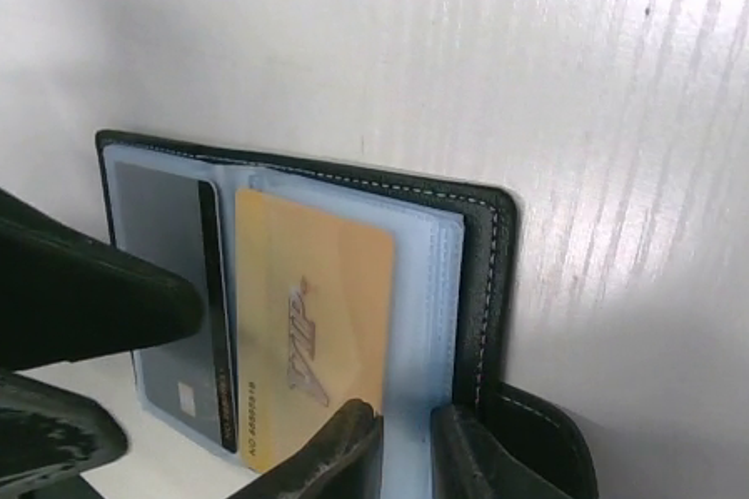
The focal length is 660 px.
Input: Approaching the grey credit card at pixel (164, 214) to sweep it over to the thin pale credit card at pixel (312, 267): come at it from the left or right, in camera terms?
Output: Left.
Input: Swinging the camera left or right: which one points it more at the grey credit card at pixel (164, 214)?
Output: Left.
